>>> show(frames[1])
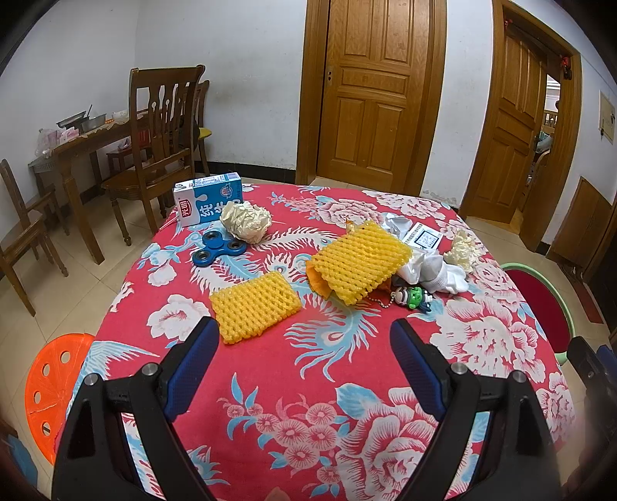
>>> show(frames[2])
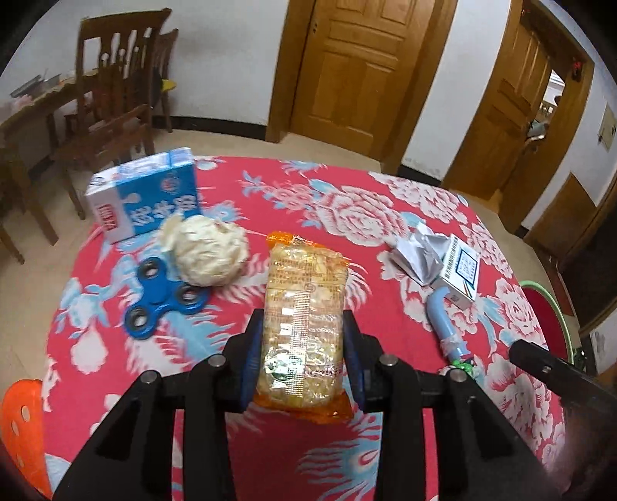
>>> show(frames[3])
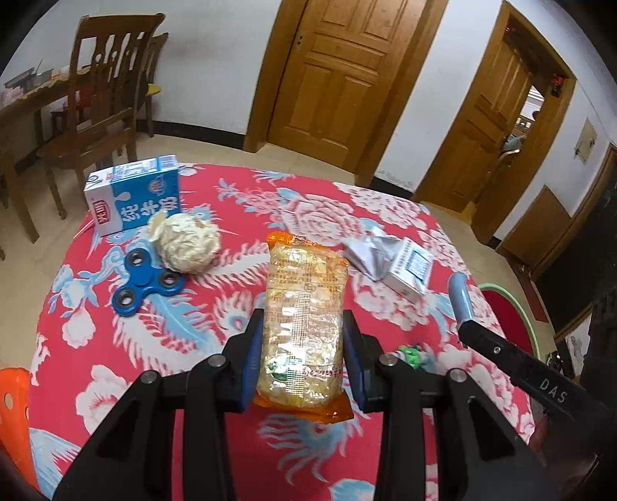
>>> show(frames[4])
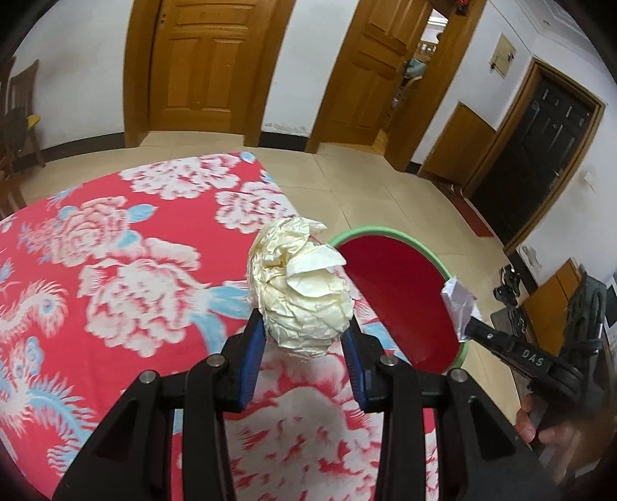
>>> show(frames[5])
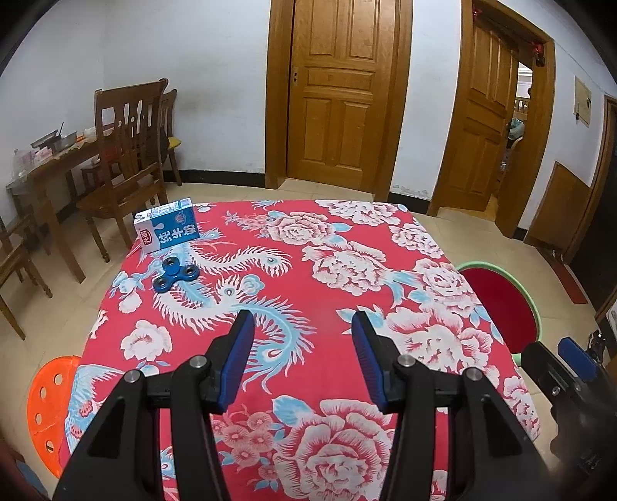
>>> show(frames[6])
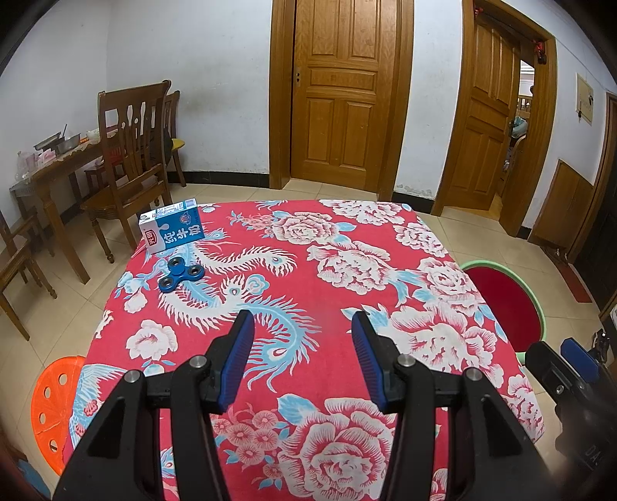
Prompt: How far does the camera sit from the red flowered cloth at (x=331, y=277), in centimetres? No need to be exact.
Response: 33 cm.

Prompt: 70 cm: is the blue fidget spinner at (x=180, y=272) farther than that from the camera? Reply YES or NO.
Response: NO.

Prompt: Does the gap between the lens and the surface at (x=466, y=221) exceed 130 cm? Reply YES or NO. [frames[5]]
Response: YES.

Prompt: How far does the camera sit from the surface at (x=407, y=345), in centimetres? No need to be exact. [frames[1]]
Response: 9 cm.

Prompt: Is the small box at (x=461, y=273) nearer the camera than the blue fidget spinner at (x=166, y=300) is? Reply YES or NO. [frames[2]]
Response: NO.

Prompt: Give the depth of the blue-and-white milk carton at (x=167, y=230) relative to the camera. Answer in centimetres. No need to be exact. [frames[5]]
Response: 35 cm.

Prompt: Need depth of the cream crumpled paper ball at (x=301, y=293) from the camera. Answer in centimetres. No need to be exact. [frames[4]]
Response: 10 cm.

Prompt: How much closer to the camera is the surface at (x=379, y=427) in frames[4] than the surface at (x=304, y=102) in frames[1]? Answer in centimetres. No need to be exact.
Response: 134 cm.

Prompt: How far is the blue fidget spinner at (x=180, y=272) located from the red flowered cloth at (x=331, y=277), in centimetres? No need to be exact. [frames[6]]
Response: 22 cm.

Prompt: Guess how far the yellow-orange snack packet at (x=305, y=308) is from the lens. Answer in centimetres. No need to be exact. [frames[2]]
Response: 11 cm.

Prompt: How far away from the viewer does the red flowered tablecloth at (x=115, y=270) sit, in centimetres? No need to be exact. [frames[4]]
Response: 17 cm.

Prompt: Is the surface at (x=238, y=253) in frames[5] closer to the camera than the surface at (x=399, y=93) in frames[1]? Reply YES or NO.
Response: YES.

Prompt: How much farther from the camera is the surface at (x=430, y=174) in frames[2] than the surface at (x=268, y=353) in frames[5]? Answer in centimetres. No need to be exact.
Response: 127 cm.

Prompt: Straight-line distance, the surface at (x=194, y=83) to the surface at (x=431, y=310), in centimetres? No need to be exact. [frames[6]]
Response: 217 cm.

